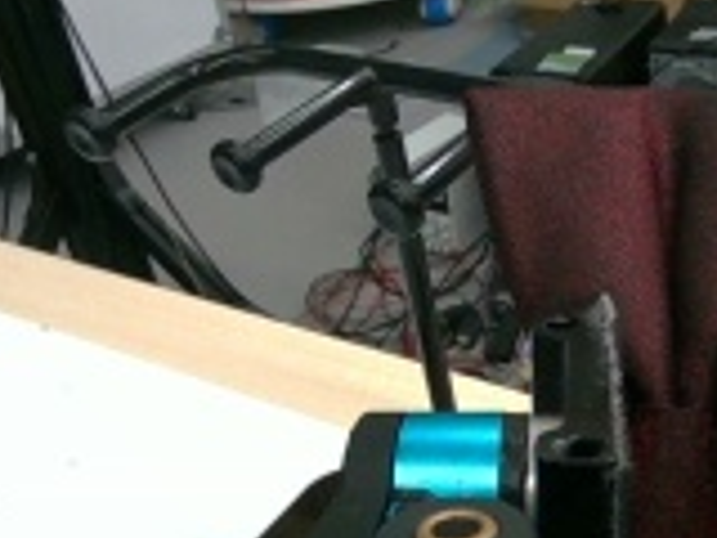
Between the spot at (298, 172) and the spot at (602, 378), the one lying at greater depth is the spot at (298, 172).
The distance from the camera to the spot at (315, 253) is 1899 mm.
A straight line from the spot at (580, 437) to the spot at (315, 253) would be 1823 mm long.
